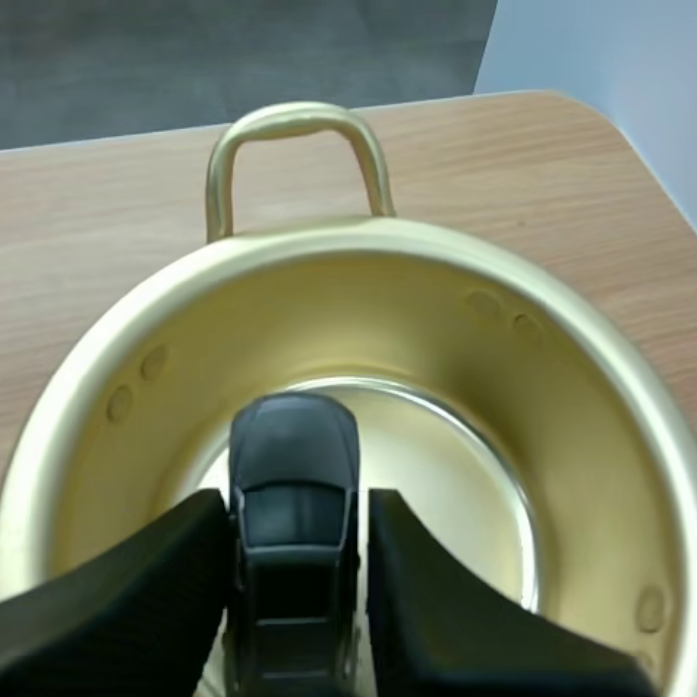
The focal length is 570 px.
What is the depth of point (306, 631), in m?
0.104
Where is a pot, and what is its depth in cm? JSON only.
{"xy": [516, 418], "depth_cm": 18.4}
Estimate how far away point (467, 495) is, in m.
0.193
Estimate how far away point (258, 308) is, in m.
0.169
